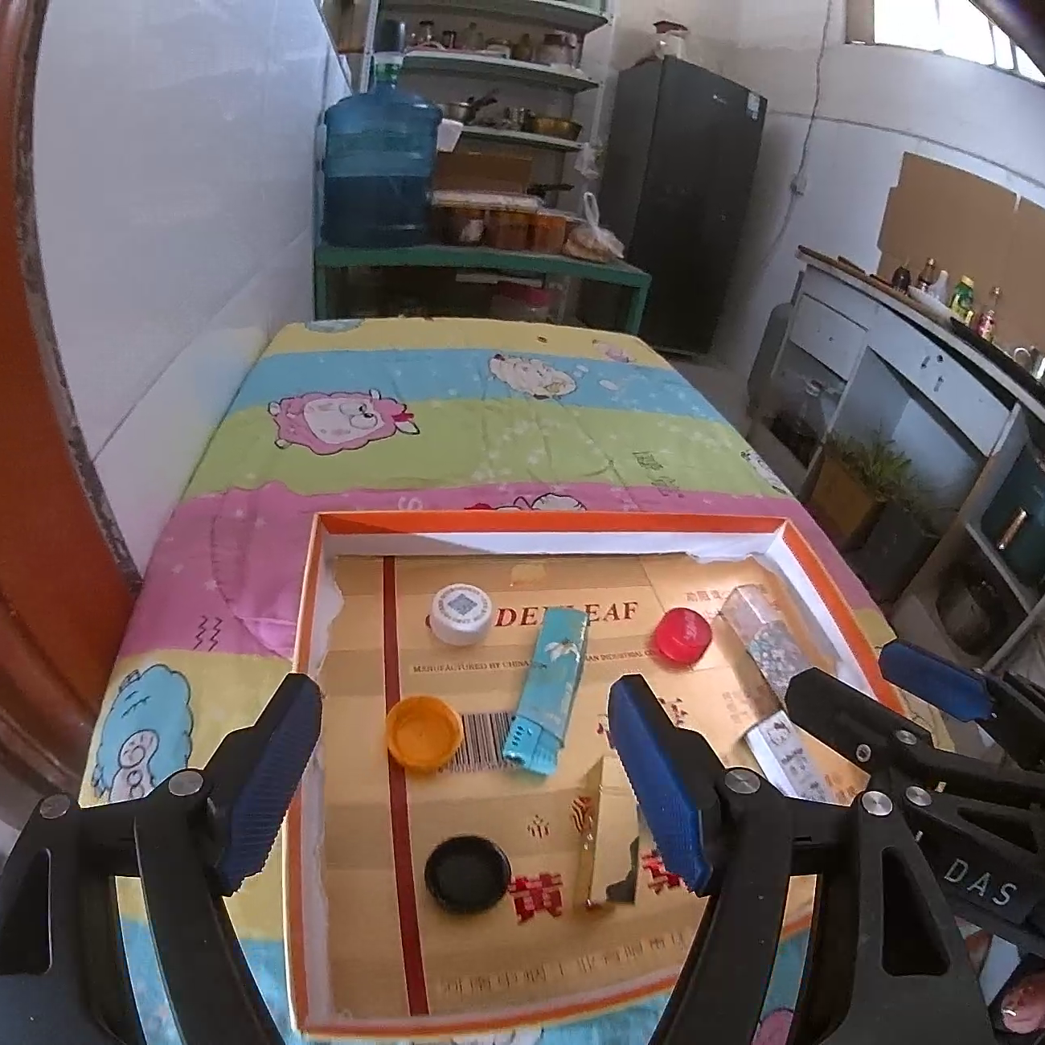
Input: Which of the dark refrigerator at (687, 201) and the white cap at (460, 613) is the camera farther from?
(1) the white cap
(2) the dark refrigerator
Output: 2
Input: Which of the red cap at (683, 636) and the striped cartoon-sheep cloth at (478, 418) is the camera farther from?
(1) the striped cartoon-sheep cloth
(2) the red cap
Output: 1
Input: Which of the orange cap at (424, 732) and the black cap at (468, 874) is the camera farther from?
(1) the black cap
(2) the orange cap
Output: 2
